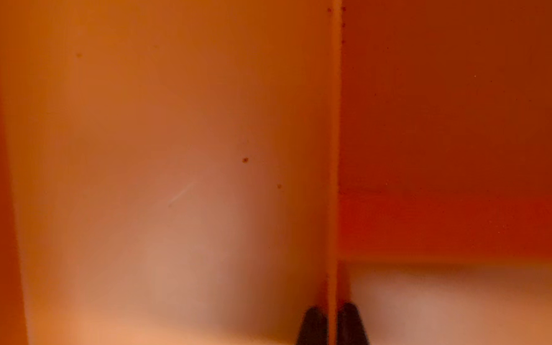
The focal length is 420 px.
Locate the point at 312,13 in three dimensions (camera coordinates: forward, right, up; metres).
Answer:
(0.087, 0.008, 0.032)

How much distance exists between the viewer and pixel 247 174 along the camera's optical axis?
0.351 feet

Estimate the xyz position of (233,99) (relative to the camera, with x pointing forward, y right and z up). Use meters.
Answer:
(0.099, -0.010, 0.016)

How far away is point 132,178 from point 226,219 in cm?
2.5

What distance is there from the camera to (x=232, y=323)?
121 millimetres

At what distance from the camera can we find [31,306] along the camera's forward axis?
0.12 meters

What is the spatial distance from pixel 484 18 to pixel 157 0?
71mm

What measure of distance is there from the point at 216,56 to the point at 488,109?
0.06 m

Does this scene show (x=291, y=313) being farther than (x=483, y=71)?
Yes

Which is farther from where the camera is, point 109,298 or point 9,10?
point 109,298

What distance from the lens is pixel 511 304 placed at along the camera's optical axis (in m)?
0.11

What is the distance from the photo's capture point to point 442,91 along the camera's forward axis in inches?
3.50

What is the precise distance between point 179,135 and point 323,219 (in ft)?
0.13

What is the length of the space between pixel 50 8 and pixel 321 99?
0.06 metres

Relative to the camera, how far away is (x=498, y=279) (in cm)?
10.6

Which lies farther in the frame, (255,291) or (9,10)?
(255,291)

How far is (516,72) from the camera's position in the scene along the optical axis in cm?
8.5

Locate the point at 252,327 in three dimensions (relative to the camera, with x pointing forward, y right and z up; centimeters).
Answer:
(12.1, -0.5, -3.7)

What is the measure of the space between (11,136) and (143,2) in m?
0.04

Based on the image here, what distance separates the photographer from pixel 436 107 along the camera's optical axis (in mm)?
91

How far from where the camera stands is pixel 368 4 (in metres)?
0.08
